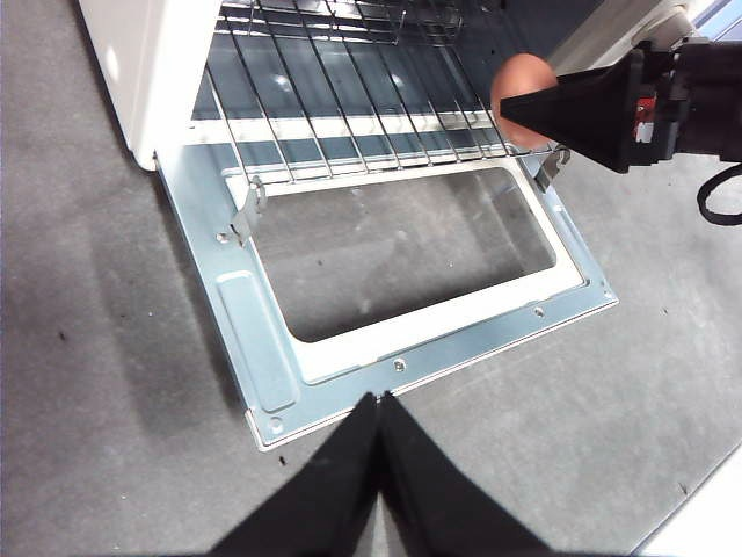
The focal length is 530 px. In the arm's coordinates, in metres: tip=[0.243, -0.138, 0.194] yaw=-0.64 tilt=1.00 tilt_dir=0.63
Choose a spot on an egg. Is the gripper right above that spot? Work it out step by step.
Egg: pixel (524, 74)
Going straight down, the gripper lands at: (233, 521)
Error right in the image ≈ 0.124 m
Error up in the image ≈ 0.255 m
Image right, in the arm's axes = (cos(yaw), sin(yaw)) = (cos(-0.64), sin(-0.64)) = (0.802, -0.597)
Image up, in the arm's axes = (-sin(yaw), cos(yaw)) = (0.597, 0.802)
Move = error right × image right + error up × image up = 0.124 × (0.802, -0.597) + 0.255 × (0.597, 0.802) = (0.252, 0.130) m
Target = tip + move = (0.243, -0.138) + (0.252, 0.130) = (0.495, -0.008) m
Length of the move = √(0.252² + 0.130²) = 0.284 m
Lined up (within 0.02 m)? 0.284 ≥ 0.02, so no
